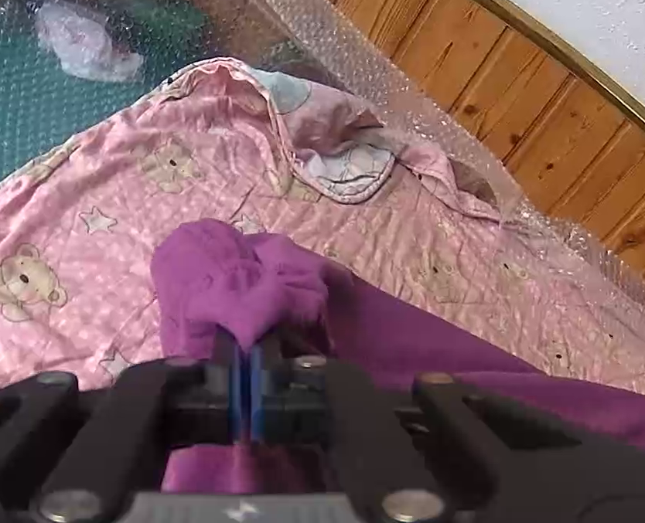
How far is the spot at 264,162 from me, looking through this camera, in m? 0.54 m
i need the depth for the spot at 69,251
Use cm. 36 cm
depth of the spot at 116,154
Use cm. 44 cm
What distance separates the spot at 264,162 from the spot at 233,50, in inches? 5 in
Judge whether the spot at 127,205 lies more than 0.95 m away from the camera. no
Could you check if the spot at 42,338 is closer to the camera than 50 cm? yes
